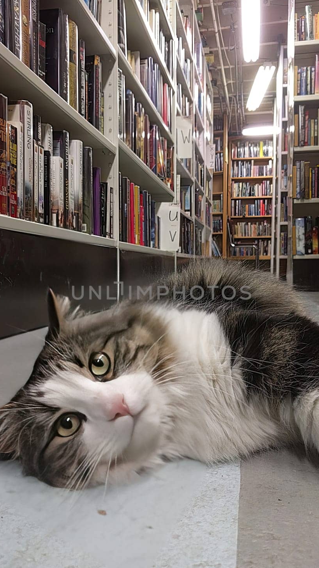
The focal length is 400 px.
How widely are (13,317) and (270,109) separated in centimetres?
761

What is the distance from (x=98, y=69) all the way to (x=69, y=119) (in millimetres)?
441

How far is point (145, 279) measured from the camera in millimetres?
1831

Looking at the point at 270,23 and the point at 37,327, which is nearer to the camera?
the point at 37,327

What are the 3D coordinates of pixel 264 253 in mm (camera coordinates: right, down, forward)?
(1937, -554, 7379)

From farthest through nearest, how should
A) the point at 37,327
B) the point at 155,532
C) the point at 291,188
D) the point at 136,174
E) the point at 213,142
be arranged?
the point at 213,142 > the point at 291,188 > the point at 136,174 > the point at 37,327 > the point at 155,532

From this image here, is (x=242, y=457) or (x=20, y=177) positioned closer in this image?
(x=242, y=457)

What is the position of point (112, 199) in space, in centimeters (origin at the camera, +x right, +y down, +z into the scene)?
(-20, -36, 173)

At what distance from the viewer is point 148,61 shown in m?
2.43

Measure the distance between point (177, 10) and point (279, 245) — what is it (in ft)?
10.7

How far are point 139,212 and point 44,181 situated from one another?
109 cm

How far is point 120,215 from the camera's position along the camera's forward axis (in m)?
1.95

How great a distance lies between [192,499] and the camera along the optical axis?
50 centimetres

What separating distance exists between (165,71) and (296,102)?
1.60m

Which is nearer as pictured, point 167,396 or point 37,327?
point 167,396

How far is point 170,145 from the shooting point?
3.16m

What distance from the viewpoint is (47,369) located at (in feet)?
1.86

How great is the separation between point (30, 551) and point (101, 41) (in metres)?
1.73

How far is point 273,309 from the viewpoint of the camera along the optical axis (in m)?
0.95

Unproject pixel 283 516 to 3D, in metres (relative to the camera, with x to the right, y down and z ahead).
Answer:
(0.14, 0.26, 0.45)

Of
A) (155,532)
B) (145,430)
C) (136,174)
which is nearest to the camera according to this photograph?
(155,532)

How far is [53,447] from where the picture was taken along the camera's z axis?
0.50 metres

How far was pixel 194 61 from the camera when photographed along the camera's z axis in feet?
14.2
